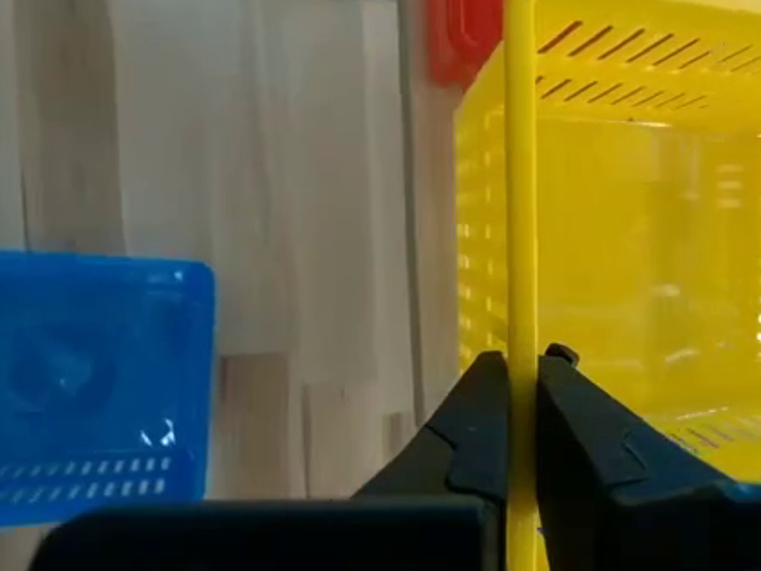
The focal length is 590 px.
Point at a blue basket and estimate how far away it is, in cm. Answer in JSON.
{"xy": [40, 349], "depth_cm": 29.3}
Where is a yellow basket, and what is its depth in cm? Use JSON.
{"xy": [740, 149], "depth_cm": 21.3}
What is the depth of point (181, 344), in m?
0.318
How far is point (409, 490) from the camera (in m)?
0.060
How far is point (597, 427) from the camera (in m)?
0.075
